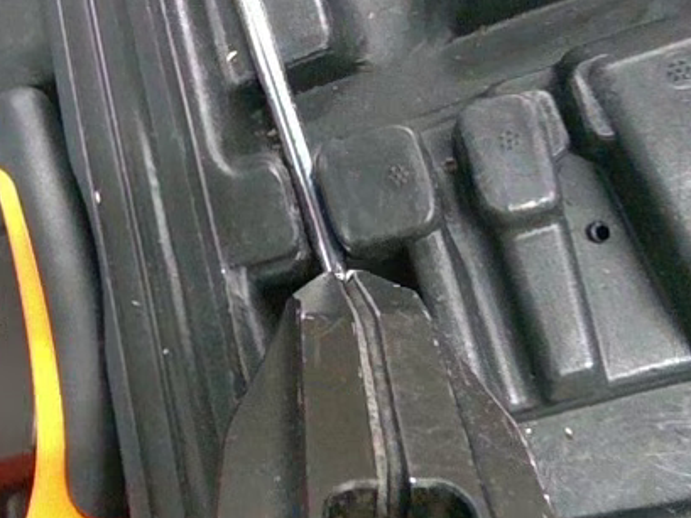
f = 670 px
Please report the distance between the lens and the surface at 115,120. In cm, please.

10.8 centimeters

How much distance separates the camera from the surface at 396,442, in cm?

6.5 centimeters

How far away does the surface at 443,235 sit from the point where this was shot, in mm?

111 millimeters

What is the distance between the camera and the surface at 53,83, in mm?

114 millimeters

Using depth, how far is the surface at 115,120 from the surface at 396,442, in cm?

7.3 centimeters

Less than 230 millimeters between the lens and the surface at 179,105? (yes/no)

yes

